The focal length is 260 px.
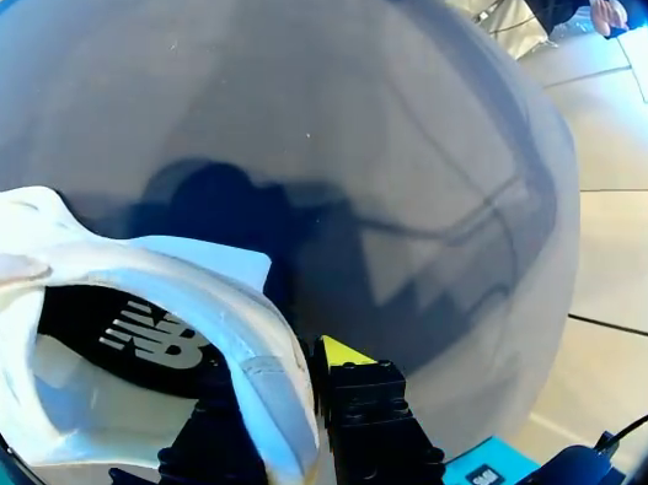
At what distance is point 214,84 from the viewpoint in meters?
0.132

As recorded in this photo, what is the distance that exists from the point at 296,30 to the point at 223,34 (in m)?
0.055

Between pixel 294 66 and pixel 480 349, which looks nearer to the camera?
pixel 294 66

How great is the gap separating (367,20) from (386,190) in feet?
0.526

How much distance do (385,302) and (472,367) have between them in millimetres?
161

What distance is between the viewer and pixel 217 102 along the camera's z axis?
0.438ft

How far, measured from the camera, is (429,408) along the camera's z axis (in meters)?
0.210

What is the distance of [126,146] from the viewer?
11.6 cm

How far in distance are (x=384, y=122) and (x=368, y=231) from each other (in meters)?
0.082

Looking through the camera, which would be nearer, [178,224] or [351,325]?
[178,224]

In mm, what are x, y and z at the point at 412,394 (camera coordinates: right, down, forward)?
(83, 138, 199)

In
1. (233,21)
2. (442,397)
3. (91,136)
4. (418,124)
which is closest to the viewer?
(91,136)

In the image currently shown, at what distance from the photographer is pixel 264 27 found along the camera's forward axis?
0.138m

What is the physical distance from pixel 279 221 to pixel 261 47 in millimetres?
125

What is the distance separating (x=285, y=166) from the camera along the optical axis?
0.494ft

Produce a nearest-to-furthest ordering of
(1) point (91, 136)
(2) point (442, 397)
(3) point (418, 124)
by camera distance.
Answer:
(1) point (91, 136), (3) point (418, 124), (2) point (442, 397)

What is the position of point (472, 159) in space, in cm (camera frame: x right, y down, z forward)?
(14.1, -7.7, 20.7)

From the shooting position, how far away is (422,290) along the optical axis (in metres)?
0.191

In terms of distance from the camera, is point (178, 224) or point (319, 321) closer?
point (178, 224)

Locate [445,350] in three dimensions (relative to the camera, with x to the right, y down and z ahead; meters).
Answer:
(0.114, 0.099, 0.207)

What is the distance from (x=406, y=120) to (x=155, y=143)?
177 millimetres

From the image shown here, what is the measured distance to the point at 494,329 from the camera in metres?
0.236

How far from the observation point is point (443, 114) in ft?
0.633
